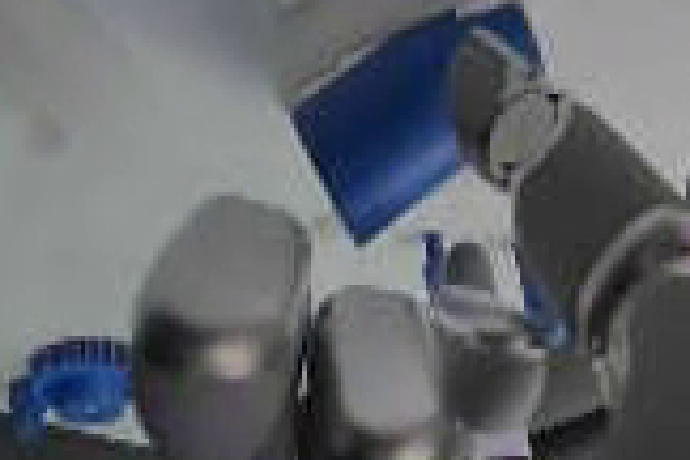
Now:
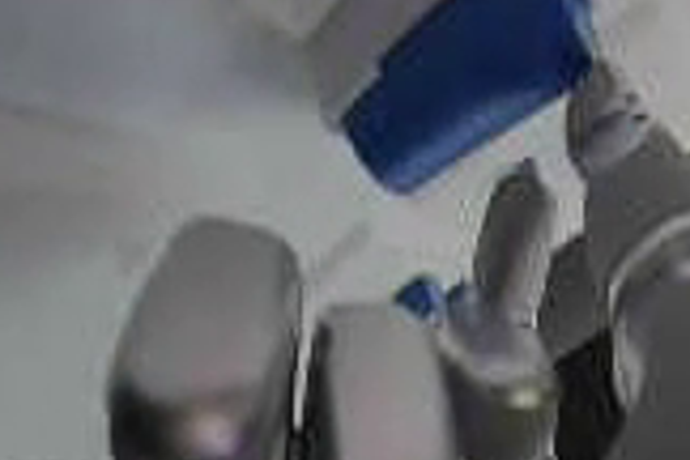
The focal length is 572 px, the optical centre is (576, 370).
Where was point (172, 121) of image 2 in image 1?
[143, 33]
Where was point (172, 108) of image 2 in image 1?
[148, 21]
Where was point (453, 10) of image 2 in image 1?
[422, 39]
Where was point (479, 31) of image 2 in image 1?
[439, 64]
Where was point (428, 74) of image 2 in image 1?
[385, 85]
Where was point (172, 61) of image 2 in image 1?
out of view
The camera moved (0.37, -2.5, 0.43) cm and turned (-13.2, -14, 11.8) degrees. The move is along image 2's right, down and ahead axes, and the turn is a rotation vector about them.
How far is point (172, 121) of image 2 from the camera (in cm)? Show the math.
Match in image 1: (143, 33)
Lens distortion: too large to triangulate
Depth by eye ~ 11.8 cm
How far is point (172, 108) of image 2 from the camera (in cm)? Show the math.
Match in image 1: (148, 21)
Lens distortion: too large to triangulate
Depth by eye ~ 11.5 cm
